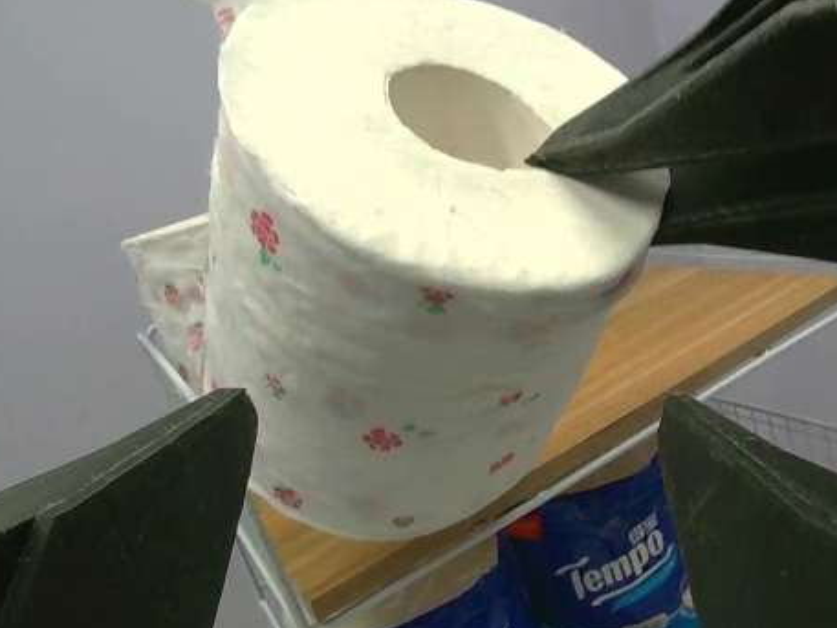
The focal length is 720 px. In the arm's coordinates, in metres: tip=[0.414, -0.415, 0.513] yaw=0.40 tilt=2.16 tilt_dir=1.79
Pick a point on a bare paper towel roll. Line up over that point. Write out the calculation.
Bare paper towel roll: at (413, 286)
Going straight down, the gripper lands at: (446, 414)
Gap right in the picture ≈ 0.004 m
Gap up in the picture ≈ -0.017 m, after correcting for the viewing angle (in raw pixels, the point is above the landing spot)
Picture right, in the arm's axes = (cos(yaw), sin(yaw)) = (cos(0.40), sin(0.40)) = (0.921, 0.389)
Picture up, in the arm's axes = (-sin(yaw), cos(yaw)) = (-0.389, 0.921)
Move = gap right × picture right + gap up × picture up = 0.004 × (0.921, 0.389) + (-0.017) × (-0.389, 0.921) = (0.010, -0.014) m
New position = tip + move = (0.414, -0.415) + (0.010, -0.014) = (0.424, -0.429) m
Distance to move = √(0.010² + (-0.014)²) = 0.017 m
Lined up before the move (within 0.02 m)? 0.017 < 0.02, so yes
